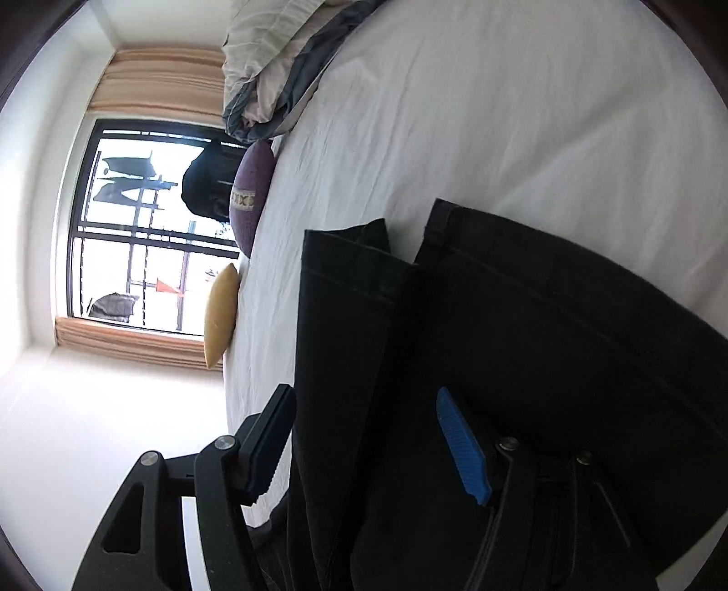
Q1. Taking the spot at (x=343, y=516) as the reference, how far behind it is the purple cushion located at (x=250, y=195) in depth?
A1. 25.7 in.

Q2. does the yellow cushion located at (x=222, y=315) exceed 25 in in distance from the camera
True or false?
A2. True.

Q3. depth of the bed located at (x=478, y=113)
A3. 5.0 in.

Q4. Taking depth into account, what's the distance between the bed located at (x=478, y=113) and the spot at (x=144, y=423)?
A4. 91.8 in.

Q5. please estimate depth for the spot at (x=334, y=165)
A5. 12.5 in.

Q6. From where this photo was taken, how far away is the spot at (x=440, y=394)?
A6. 4.5 in.

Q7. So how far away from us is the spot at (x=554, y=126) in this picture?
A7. 3.3 in.

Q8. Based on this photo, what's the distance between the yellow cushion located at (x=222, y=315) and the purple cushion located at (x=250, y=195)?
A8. 16.8 in.

